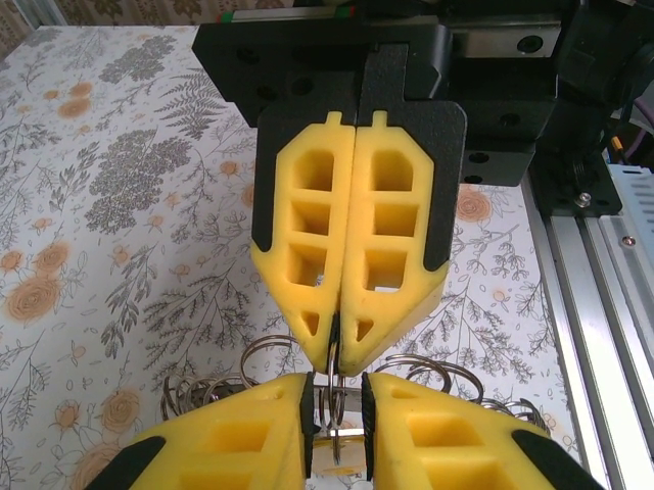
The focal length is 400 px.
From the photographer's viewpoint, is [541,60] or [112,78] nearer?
[541,60]

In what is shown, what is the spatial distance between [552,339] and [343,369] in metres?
0.261

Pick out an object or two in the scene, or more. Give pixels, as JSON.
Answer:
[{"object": "keyring", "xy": [334, 380]}]

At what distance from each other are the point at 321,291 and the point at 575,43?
33.4 cm

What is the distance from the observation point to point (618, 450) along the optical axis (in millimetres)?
255

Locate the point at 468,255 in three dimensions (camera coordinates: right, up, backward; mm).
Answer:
(120, -9, -345)

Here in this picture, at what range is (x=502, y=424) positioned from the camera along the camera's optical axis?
6.5 cm

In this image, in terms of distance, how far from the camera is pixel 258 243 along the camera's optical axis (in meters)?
0.102

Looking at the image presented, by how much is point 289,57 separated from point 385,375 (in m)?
0.085

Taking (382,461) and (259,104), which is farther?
(259,104)

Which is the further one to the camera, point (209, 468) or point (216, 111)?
point (216, 111)

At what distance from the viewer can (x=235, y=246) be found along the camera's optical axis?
14.34 inches

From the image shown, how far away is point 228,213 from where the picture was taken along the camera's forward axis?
387mm

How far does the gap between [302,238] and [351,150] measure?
0.081 feet

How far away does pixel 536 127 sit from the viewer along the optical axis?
12.2 cm

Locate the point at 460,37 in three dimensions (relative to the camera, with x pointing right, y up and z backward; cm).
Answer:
(3.4, 5.5, -10.4)

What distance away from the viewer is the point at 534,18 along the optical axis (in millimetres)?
99

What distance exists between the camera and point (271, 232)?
101 millimetres
